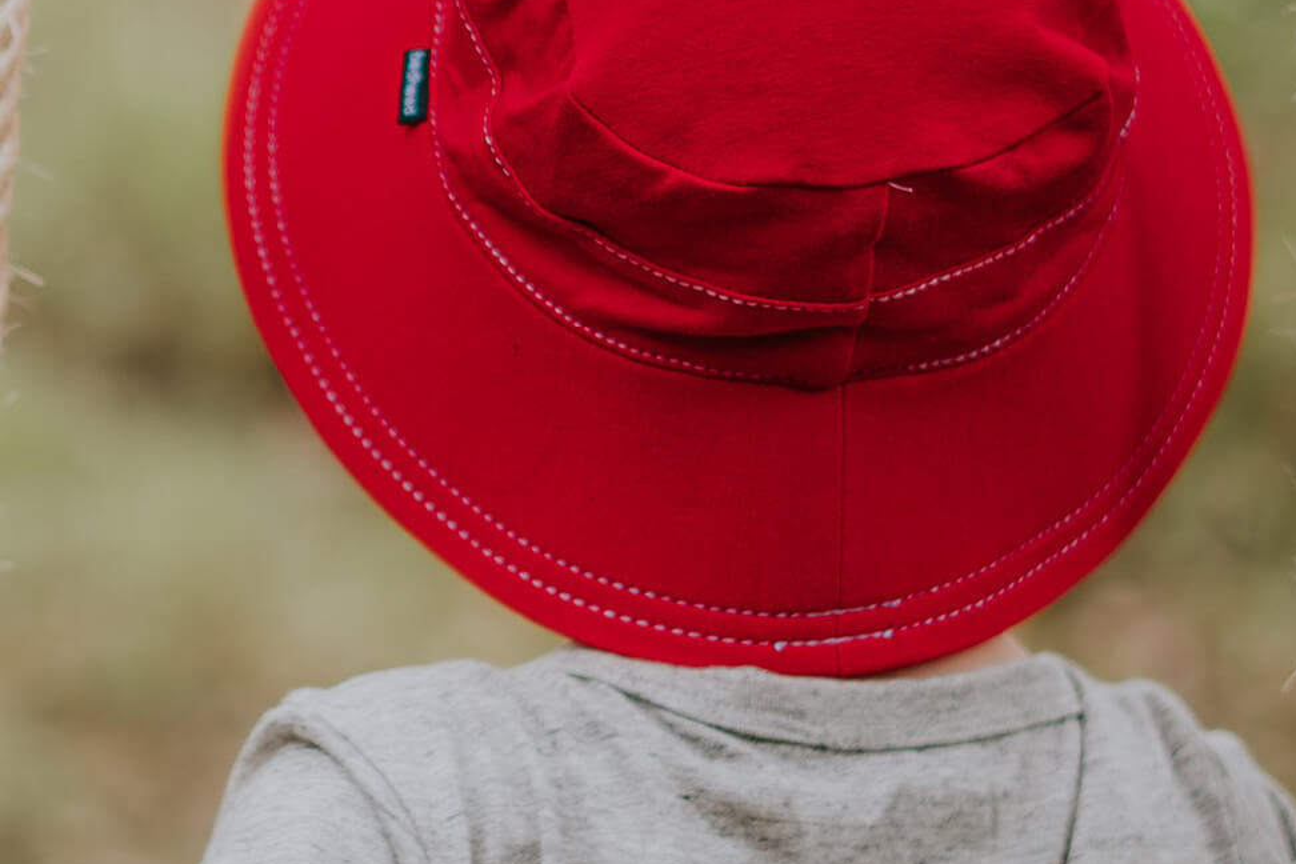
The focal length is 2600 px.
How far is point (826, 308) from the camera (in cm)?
64.6
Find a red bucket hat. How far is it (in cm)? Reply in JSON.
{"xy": [751, 174], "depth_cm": 62.9}
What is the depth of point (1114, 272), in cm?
71.8
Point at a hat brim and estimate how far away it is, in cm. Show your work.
Position in the image: (664, 442)
Opposite edges: (232, 204), (1162, 484)
Apparent size = sqrt((1162 - 232)^2 + (484 - 204)^2) = 971 px
Actual size: about 25.8 cm
Distance from the camera = focal length * actual size / apparent size = 2600 * 25.8 / 971 = 69.1 cm
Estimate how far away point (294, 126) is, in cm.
71.6
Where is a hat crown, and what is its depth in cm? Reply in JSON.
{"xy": [788, 20], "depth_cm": 63.5}
